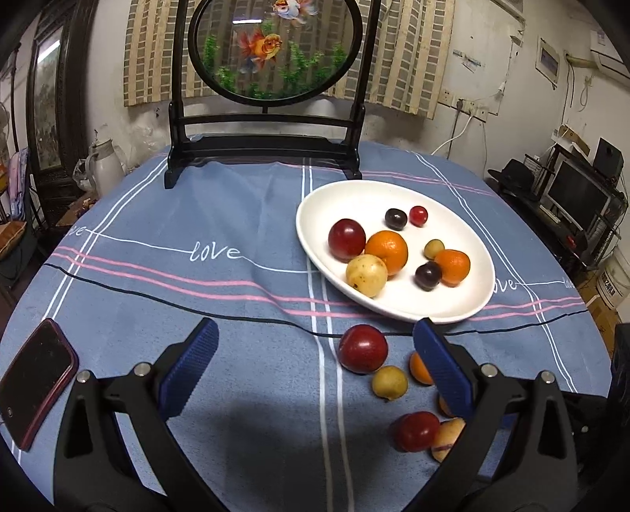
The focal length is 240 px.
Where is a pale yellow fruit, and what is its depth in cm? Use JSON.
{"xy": [367, 275], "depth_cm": 20.1}
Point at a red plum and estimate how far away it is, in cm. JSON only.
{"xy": [347, 239], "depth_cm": 23.7}
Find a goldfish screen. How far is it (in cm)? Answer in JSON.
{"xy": [271, 47], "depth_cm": 29.8}
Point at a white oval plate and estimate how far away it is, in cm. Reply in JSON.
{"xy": [453, 231], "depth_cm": 31.7}
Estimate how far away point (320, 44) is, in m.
0.30
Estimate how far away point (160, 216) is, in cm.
28.6
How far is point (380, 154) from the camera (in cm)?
54.2
